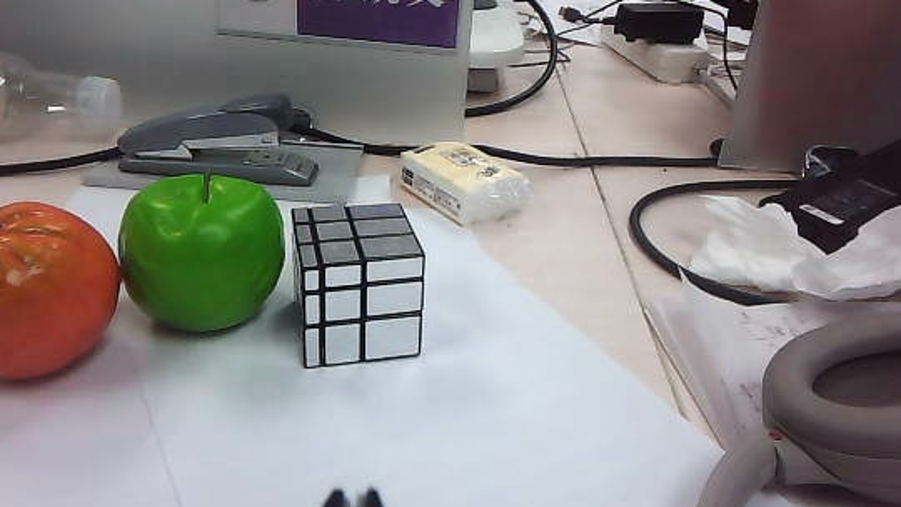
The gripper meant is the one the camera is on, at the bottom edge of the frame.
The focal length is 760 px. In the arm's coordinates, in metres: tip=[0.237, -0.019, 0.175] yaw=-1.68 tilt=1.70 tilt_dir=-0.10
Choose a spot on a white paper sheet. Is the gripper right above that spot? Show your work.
White paper sheet: pixel (432, 459)
Spot straight below the gripper: below the picture
Gap right in the picture ≈ 0.015 m
Gap up in the picture ≈ 0.175 m
Picture right, in the arm's axes = (cos(yaw), sin(yaw)) = (cos(-1.68), sin(-1.68)) = (-0.109, -0.994)
Picture up, in the arm's axes = (-sin(yaw), cos(yaw)) = (0.994, -0.109)
Move = gap right × picture right + gap up × picture up = 0.015 × (-0.109, -0.994) + 0.175 × (0.994, -0.109) = (0.172, -0.034) m
Target = tip + move = (0.237, -0.019) + (0.172, -0.034) = (0.409, -0.053) m
Length of the move = √(0.172² + (-0.034)²) = 0.175 m
Lined up (within 0.02 m)? 0.175 ≥ 0.02, so no
